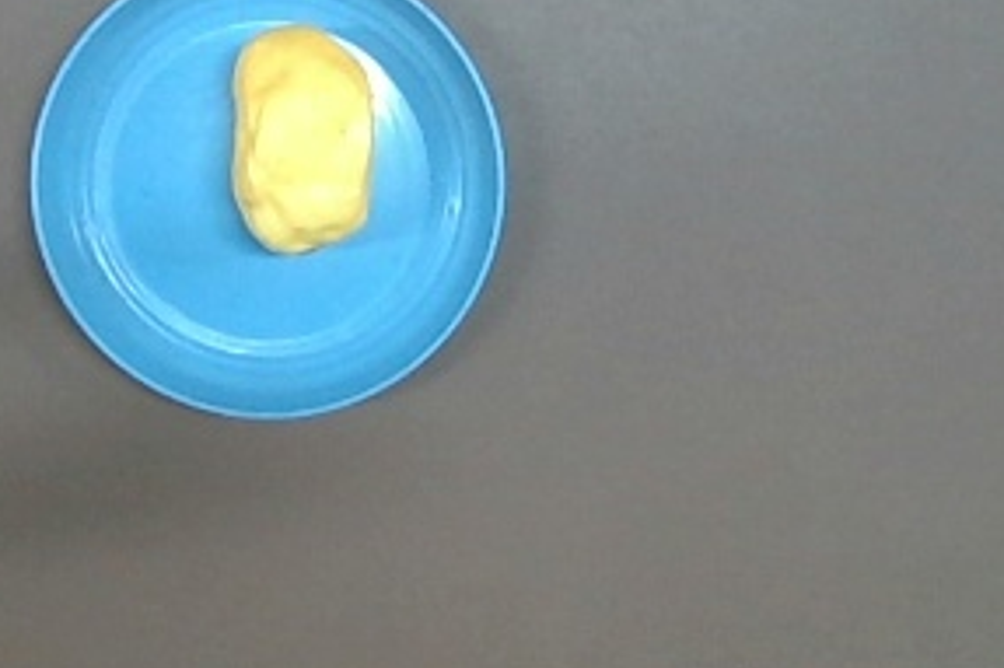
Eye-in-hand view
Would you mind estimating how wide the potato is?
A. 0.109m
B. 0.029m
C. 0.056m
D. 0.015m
C.
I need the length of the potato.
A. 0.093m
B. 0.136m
A.
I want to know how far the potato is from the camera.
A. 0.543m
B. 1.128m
A.
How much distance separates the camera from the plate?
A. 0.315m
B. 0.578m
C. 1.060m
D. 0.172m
B.
